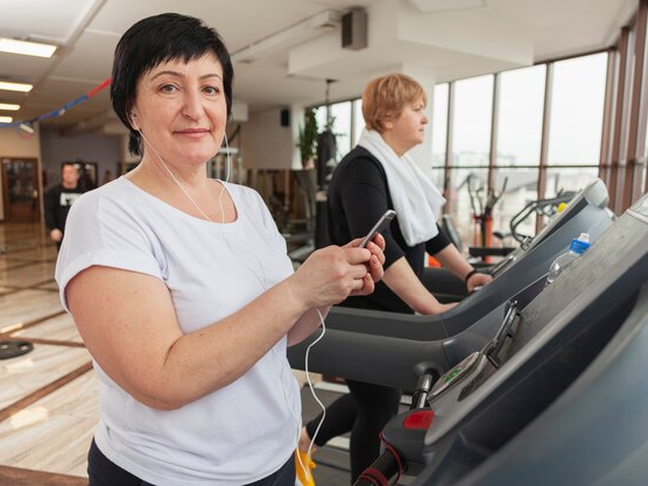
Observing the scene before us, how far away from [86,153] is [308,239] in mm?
12818

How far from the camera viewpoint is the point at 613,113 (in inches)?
253

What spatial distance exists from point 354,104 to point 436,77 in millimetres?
3067

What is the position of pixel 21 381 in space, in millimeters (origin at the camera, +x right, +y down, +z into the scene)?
(-1842, 844, 3206)

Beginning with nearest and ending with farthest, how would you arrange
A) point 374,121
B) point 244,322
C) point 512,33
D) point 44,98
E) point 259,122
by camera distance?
point 244,322 < point 374,121 < point 512,33 < point 44,98 < point 259,122

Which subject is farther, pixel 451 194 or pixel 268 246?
pixel 451 194

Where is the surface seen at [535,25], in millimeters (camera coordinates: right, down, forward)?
(2296, -2366, 5745)

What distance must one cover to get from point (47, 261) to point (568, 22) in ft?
24.6

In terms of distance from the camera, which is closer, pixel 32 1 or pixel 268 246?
pixel 268 246

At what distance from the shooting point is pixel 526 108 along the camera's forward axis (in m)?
7.38

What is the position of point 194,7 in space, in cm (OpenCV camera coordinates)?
(-127, -230, 515)

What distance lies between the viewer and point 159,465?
31.3 inches

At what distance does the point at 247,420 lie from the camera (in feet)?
2.74

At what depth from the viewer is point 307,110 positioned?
1143cm

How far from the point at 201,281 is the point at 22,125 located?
5515 mm

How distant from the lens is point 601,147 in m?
6.72

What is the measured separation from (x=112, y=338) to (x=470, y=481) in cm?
46

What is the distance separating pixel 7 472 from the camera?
224 cm

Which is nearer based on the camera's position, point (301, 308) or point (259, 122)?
point (301, 308)

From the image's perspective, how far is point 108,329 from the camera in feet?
2.23

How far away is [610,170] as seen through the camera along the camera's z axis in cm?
647

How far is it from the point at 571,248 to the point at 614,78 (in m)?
6.62

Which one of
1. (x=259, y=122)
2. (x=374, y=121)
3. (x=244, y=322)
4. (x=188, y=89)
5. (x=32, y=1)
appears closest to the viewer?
(x=244, y=322)
